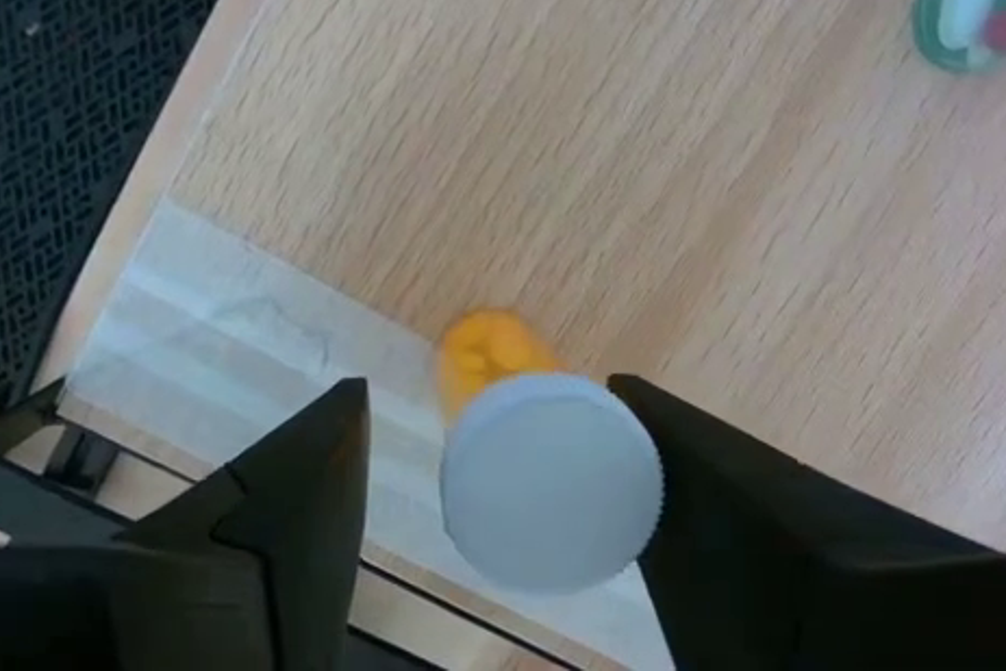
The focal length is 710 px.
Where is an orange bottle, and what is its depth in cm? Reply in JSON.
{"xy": [529, 459], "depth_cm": 7.8}
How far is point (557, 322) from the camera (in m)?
0.138
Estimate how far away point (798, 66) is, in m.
0.133
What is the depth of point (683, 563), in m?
0.081
